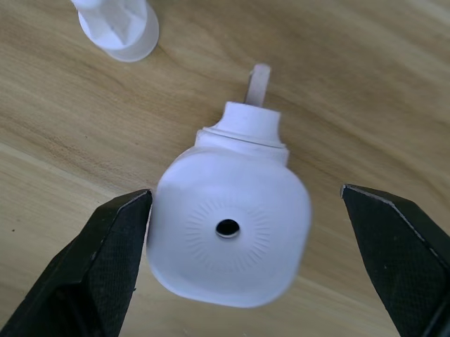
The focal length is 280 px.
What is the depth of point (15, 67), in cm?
11.6
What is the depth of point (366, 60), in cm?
12.2
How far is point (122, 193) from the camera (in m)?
0.127
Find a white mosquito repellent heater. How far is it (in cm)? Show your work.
Location: (228, 228)
Edges: (216, 303), (257, 65)
Apparent size = √((257 - 216)² + (303 - 65)²) = 242 px
Physical size ≈ 7.9 cm
Depth = focal length · physical size / apparent size = 280 · 7.9 / 242 = 9.1 cm
